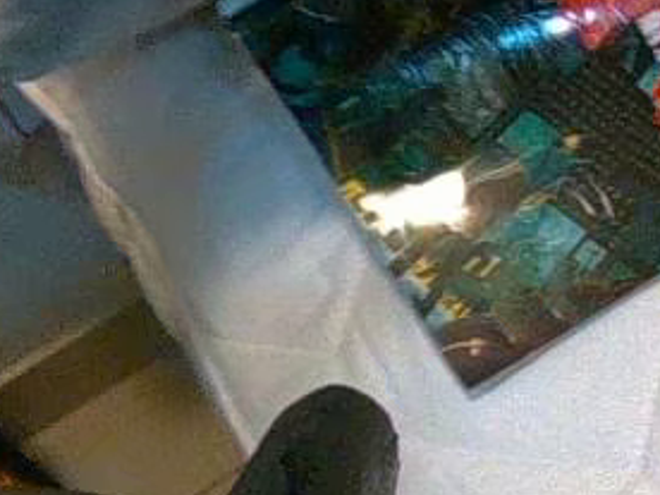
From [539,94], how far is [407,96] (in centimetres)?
4.2

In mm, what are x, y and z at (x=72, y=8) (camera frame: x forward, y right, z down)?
(347, -82, -77)

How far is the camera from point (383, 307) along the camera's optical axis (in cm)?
32.0

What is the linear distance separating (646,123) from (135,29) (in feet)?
0.595

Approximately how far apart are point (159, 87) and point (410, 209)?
0.477 feet

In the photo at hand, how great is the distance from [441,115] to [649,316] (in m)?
0.092

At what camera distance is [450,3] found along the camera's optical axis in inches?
12.37

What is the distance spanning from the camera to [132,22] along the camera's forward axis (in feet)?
1.179

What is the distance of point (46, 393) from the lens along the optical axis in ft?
3.284

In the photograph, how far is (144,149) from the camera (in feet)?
1.366

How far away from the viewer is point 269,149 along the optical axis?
0.370 metres

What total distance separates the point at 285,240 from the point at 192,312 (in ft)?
0.196

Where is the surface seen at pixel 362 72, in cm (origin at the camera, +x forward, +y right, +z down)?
(32.3, 1.1, -5.6)

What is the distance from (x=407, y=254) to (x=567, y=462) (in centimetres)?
8.3

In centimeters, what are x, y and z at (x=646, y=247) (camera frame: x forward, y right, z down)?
(28.4, 9.5, -0.1)

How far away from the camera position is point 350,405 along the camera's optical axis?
0.097 m

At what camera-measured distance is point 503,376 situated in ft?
0.946

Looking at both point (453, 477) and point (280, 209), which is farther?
point (280, 209)

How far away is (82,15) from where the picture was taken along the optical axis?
0.348 meters
